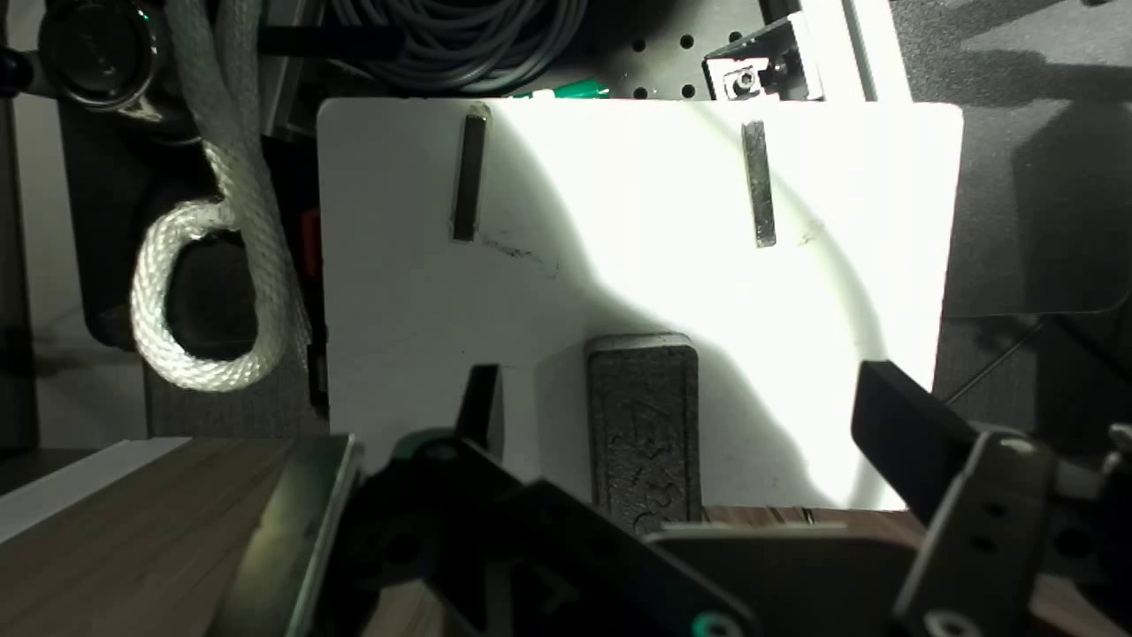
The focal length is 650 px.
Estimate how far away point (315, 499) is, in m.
0.099
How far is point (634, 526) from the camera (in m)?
0.302
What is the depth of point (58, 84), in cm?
29.6
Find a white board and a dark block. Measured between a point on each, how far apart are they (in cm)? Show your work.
White board: at (424, 328), depth ≈ 32.2 cm
Dark block: at (643, 424), depth ≈ 30.0 cm
Difference across the image ≈ 11.4 cm
Depth difference = 32.2 - 30.0 = 2.2 cm
Distance = sqrt(difference across the image^2 + depth difference^2) = sqrt(11.4^2 + 2.2^2) = 11.6 cm
